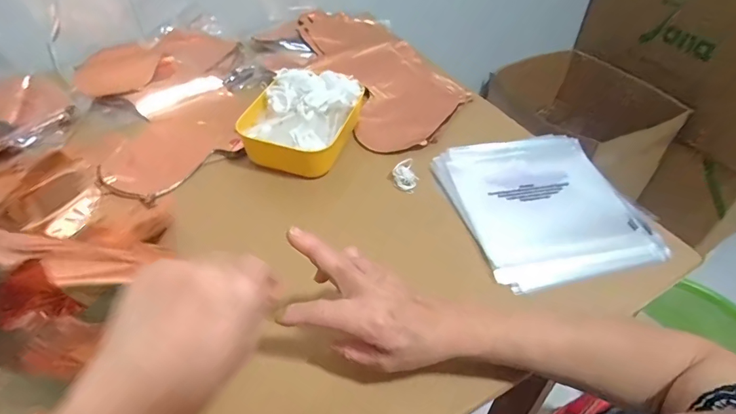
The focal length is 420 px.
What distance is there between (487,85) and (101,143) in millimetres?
1136

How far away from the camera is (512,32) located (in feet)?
3.529

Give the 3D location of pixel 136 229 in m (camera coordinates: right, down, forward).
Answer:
(-0.280, 0.027, 0.522)

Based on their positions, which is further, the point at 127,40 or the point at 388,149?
the point at 127,40

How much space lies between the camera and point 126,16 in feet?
2.524

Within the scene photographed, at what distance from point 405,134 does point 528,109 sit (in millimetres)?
984

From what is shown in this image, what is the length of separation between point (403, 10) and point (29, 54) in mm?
842

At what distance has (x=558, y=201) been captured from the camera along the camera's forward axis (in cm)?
55.0

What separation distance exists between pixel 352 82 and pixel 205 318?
47.7 centimetres

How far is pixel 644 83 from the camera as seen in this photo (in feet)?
4.433

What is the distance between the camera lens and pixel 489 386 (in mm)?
388

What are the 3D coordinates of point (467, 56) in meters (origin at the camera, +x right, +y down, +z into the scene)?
(0.305, -0.455, 1.277)

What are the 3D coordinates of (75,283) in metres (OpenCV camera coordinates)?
(-0.224, 0.059, 0.332)

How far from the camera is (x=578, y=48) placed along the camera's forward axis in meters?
1.302

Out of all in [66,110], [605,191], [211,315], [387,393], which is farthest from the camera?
[66,110]

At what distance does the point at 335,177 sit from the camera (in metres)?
0.568

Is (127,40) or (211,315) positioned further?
(127,40)

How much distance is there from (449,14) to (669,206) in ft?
4.468

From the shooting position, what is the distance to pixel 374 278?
0.358m

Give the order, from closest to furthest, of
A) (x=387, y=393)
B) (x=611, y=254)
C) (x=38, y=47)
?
(x=387, y=393) → (x=611, y=254) → (x=38, y=47)

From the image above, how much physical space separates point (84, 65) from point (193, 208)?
421mm

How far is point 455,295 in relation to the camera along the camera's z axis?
45.1 cm
